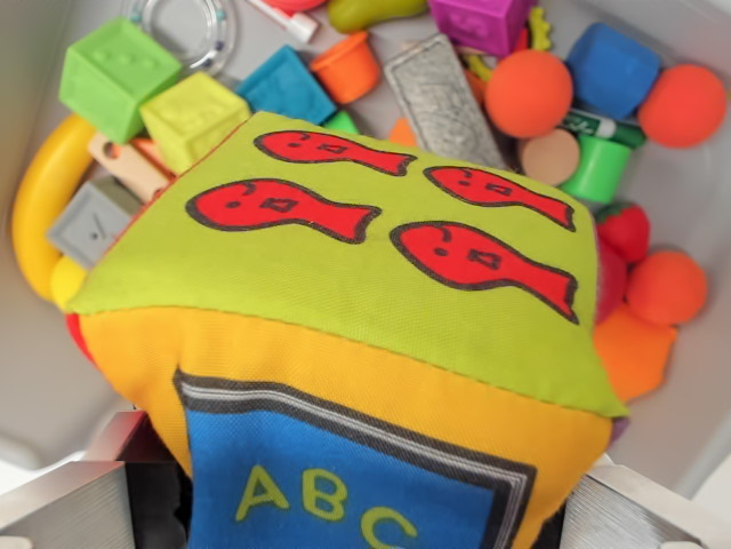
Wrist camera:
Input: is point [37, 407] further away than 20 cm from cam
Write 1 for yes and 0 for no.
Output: 1
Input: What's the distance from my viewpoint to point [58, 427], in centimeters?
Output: about 47.1 cm
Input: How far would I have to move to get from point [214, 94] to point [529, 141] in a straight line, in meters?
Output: about 0.233 m
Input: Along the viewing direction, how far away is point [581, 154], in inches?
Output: about 17.8 in
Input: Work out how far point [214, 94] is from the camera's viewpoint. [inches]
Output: about 16.4 in
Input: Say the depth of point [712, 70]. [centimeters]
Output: about 44.1 cm
